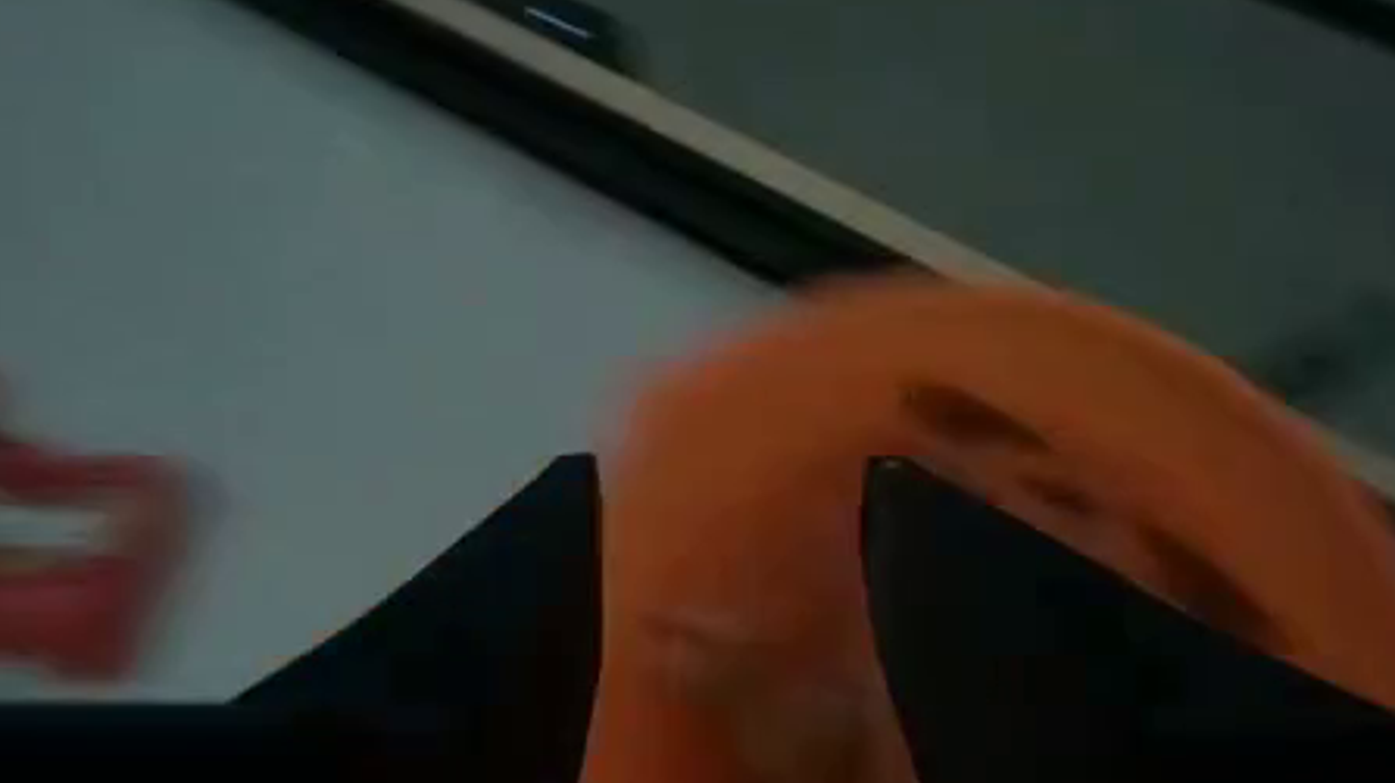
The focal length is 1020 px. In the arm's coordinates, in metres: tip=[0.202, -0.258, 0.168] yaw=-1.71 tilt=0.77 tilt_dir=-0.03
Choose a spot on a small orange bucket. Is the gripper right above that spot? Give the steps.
Small orange bucket: at (1043, 397)
Spot straight below the gripper: (748, 619)
Error right in the picture ~ 0.061 m
Error up in the picture ~ 0.040 m
Picture right, in the arm's axes = (cos(yaw), sin(yaw)) = (cos(-1.71), sin(-1.71)) = (-0.139, -0.990)
Picture up, in the arm's axes = (-sin(yaw), cos(yaw)) = (0.990, -0.139)
Move = error right * picture right + error up * picture up = 0.061 * (-0.139, -0.990) + 0.040 * (0.990, -0.139) = (0.031, -0.066) m
New position = tip + move = (0.202, -0.258) + (0.031, -0.066) = (0.233, -0.324) m
Distance to move = sqrt(0.031**2 + (-0.066)**2) = 0.073 m
Lined up (within 0.02 m)? 0.073 >= 0.02, so no
